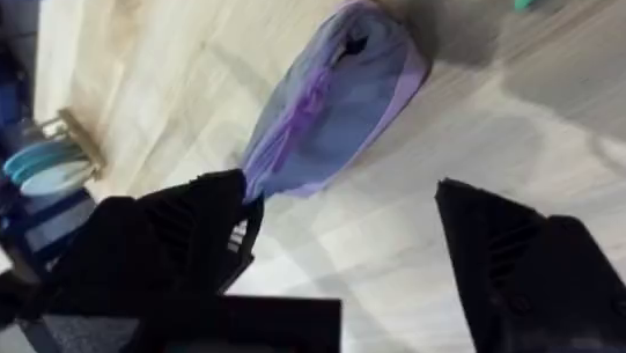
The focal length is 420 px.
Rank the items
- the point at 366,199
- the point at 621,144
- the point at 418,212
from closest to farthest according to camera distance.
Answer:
the point at 621,144
the point at 418,212
the point at 366,199

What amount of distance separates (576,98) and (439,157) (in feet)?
0.357

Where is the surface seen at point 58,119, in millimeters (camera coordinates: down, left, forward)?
(-103, 456, 778)

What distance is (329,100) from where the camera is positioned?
10.78 inches

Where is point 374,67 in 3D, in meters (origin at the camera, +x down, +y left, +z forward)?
(-0.070, -0.039, 0.268)

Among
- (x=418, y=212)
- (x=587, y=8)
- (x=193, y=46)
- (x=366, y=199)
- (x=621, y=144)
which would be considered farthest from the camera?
(x=193, y=46)

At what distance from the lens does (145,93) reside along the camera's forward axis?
0.567 metres

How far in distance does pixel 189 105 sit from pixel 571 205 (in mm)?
416

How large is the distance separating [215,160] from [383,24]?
1.122 ft

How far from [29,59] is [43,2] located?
3.388m

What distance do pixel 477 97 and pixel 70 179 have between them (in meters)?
0.738

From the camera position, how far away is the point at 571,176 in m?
0.274

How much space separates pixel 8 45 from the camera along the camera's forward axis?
352.4 centimetres

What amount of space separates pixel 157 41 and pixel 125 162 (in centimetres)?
31.7

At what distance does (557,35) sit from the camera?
0.234 m

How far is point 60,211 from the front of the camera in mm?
2192

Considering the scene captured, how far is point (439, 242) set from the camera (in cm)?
38.2

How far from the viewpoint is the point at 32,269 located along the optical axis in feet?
6.093

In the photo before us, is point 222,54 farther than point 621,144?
Yes

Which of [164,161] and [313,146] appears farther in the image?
[164,161]

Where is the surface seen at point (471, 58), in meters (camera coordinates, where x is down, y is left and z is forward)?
(-0.078, -0.105, 0.272)

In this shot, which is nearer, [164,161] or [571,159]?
[571,159]

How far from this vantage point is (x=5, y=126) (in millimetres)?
3736
